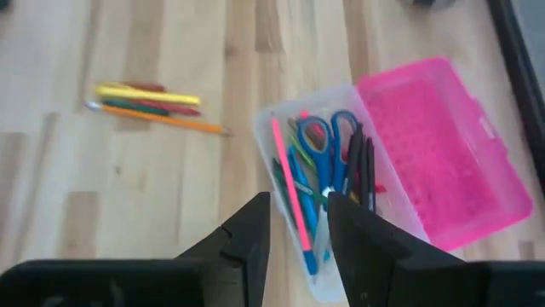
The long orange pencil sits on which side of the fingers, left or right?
Left.
